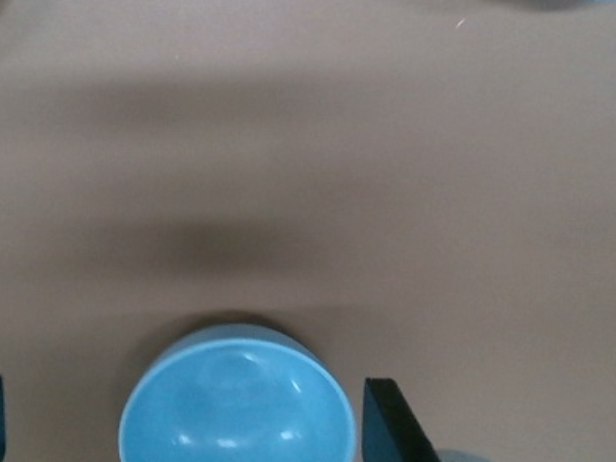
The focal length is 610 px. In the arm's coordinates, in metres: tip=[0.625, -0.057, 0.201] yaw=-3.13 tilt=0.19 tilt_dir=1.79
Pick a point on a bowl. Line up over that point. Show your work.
Bowl: pixel (239, 428)
Spot straight below the gripper: (193, 175)
Error right in the image ≈ 0.024 m
Error up in the image ≈ -0.167 m
Image right, in the arm's axes = (cos(yaw), sin(yaw)) = (cos(-3.13), sin(-3.13)) = (-1.000, -0.012)
Image up, in the arm's axes = (-sin(yaw), cos(yaw)) = (0.012, -1.000)
Move = error right * image right + error up * image up = 0.024 * (-1.000, -0.012) + (-0.167) * (0.012, -1.000) = (-0.026, 0.167) m
Goal = tip + move = (0.625, -0.057) + (-0.026, 0.167) = (0.599, 0.110) m
Distance to move = sqrt((-0.026)^2 + 0.167^2) = 0.169 m
Already lined up (within 0.02 m)? 0.169 >= 0.02, so no
